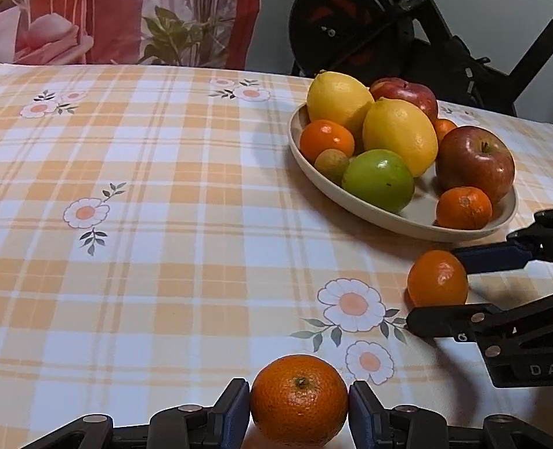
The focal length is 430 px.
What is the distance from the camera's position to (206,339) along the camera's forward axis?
0.684 ft

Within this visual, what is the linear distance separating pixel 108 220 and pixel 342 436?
0.621 feet

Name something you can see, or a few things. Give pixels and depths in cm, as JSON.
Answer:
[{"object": "checked tablecloth", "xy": [72, 272], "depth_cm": 22.6}, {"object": "mandarin", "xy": [299, 401], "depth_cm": 13.5}]

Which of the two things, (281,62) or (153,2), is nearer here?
(153,2)

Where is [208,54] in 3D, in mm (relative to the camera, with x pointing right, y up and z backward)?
(-153, 385, -920)

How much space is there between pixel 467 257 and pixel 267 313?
0.125 metres

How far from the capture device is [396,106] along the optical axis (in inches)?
12.34

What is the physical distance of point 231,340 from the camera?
0.210 meters

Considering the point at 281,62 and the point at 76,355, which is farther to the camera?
the point at 281,62

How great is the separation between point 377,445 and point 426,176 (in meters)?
0.292

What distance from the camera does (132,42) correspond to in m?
0.732

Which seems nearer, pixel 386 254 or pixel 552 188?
pixel 386 254

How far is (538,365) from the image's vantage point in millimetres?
147

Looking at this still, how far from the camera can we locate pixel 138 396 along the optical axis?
0.587 feet

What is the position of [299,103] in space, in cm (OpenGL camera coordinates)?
(2.3, 12.5, -43.4)

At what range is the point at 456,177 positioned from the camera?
1.009 feet

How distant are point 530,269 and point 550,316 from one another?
148mm

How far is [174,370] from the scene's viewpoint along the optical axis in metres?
0.193
